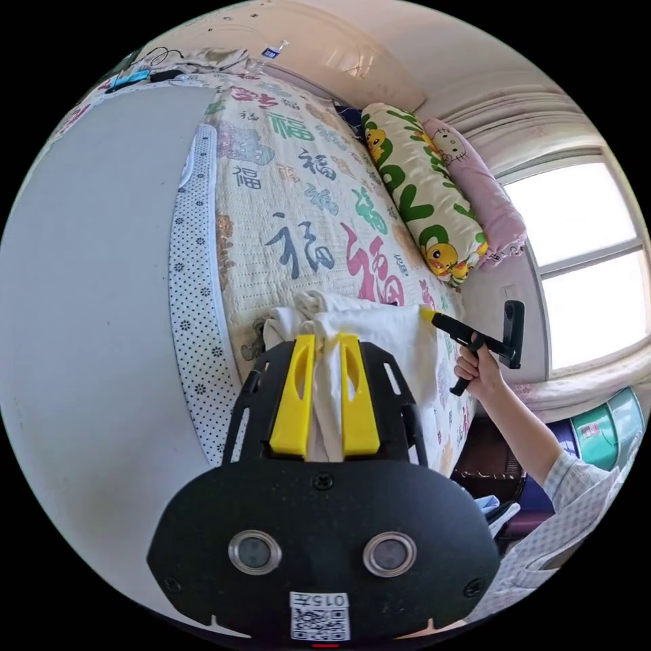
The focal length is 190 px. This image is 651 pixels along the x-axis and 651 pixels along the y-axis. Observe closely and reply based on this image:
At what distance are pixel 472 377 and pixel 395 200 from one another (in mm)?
619

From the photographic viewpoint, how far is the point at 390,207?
540mm

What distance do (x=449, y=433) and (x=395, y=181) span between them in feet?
2.971

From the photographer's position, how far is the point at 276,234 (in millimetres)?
228

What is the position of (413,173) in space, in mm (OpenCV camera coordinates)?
(304, -558, 494)

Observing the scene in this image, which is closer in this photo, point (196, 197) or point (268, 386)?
point (268, 386)

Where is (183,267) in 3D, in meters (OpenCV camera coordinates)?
(-0.140, -0.063, 0.148)

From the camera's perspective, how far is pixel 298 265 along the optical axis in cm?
23.8

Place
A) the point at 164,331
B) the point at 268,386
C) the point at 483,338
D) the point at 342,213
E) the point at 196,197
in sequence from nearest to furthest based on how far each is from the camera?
the point at 268,386
the point at 164,331
the point at 196,197
the point at 483,338
the point at 342,213

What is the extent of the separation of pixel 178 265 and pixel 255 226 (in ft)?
0.356

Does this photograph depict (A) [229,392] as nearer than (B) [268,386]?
No

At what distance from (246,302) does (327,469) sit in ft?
0.581

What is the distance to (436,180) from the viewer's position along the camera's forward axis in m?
0.482

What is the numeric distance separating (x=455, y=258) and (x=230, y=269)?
652mm

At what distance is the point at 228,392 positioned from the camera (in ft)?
0.514

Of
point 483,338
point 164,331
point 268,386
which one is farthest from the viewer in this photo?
point 483,338

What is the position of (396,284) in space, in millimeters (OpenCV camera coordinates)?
(155, -106, 404)

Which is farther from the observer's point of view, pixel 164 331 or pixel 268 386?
pixel 164 331

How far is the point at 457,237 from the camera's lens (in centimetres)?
48.7

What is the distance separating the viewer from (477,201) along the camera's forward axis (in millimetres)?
495

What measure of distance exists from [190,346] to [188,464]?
0.352 ft

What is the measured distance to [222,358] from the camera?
16.1cm

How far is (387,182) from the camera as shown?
0.549 metres
